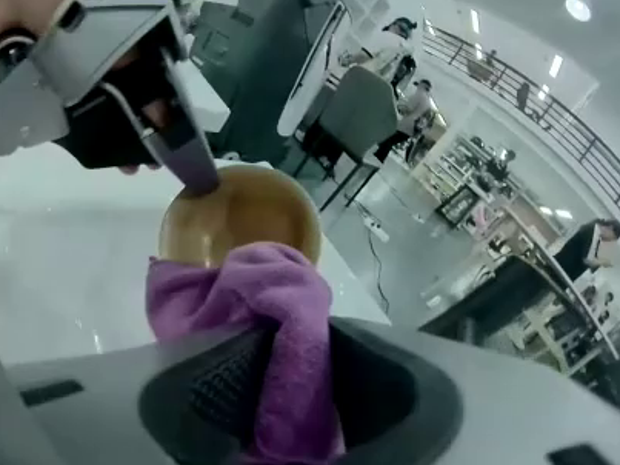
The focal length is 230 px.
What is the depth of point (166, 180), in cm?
25.4
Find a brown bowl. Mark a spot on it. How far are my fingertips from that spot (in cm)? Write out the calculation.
Where the fingertips would meet: at (287, 309), depth ≈ 10.7 cm
Brown bowl: at (257, 205), depth ≈ 17.9 cm
Ahead = object depth - fingertip depth = 17.9 - 10.7 = 7.2 cm
Right of the fingertips ≈ -2.8 cm
Down from the fingertips ≈ -4.9 cm
Distance = sqrt(ahead^2 + right^2 + down^2) = sqrt(7.2^2 + (-2.8)^2 + (-4.9)^2) = 9.1 cm
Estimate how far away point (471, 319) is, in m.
0.136
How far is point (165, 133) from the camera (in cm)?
11.6
